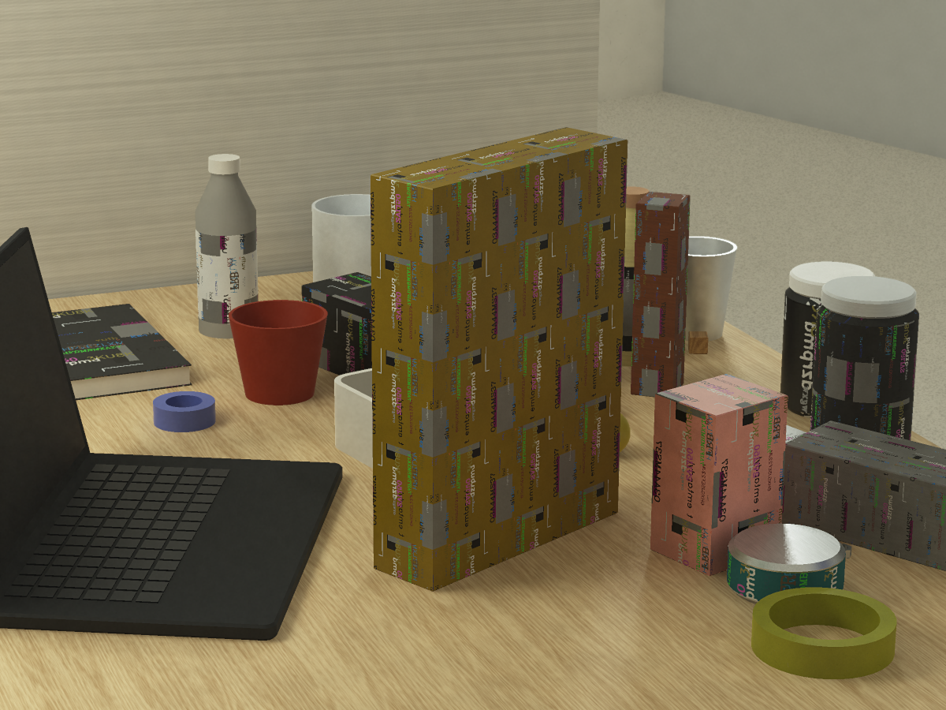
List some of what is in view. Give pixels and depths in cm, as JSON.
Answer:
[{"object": "jar", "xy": [865, 355], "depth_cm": 193.4}]

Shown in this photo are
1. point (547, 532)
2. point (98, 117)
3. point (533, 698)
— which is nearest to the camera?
point (533, 698)

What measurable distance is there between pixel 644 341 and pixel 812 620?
0.500 m

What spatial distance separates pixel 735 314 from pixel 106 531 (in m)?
2.956

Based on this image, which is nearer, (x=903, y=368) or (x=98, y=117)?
(x=903, y=368)

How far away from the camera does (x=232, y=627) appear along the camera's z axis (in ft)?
5.388

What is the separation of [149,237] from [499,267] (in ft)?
2.725

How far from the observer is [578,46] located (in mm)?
2574

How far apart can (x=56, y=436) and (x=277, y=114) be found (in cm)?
67.2

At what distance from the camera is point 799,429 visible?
6.755 feet

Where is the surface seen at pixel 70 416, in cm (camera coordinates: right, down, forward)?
(-32.7, 5.0, 192.8)

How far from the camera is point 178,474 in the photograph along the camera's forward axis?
1.912 meters

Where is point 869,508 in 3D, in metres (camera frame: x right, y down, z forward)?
(0.301, 0.116, 1.795)

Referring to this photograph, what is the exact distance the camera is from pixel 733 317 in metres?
4.618

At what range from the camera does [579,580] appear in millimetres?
1747

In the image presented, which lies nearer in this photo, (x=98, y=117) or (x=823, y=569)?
(x=823, y=569)

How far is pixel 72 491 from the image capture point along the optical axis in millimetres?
1879

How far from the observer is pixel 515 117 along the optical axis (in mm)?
2571
